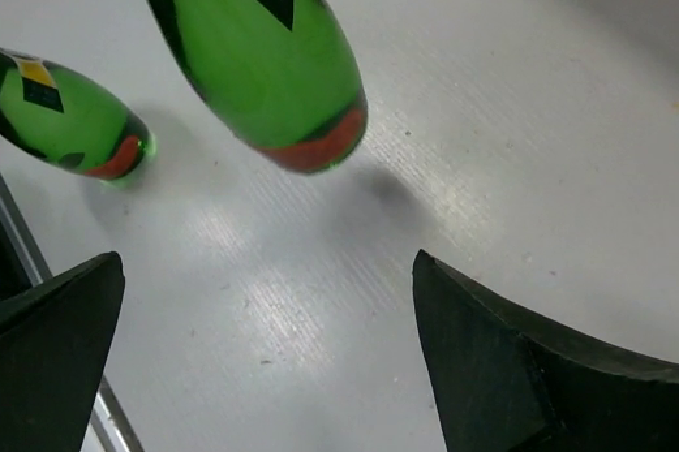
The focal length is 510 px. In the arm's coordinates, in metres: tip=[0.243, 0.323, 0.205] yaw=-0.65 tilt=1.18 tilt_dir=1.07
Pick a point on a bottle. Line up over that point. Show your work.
Bottle: at (65, 120)
Spot straight below the gripper: (384, 312)
Offset right in the picture ≈ -0.184 m
Offset up in the picture ≈ 0.119 m
Picture right, in the arm's axes = (cos(yaw), sin(yaw)) = (cos(-0.65), sin(-0.65)) = (0.796, -0.605)
Picture up, in the arm's axes = (-sin(yaw), cos(yaw)) = (0.605, 0.796)
Move = offset right × picture right + offset up × picture up = -0.184 × (0.796, -0.605) + 0.119 × (0.605, 0.796) = (-0.074, 0.206) m
Target = tip + move = (0.243, 0.323) + (-0.074, 0.206) = (0.169, 0.529) m
Length of the move = √((-0.074)² + 0.206²) = 0.219 m
Already lined up (within 0.02 m)? 0.219 ≥ 0.02, so no
